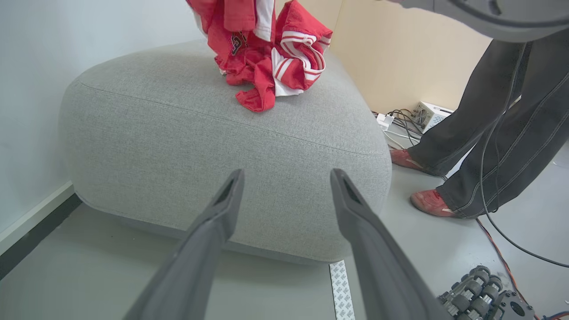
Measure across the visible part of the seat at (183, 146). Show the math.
Physical span ≈ 51.3 cm
Opposite edges: (59, 136), (391, 163)
Span in pixels = √((391 − 59)² + (163 − 136)²) = 333 px
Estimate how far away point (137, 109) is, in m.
0.300
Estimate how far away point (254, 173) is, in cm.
31.4
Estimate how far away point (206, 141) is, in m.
0.305
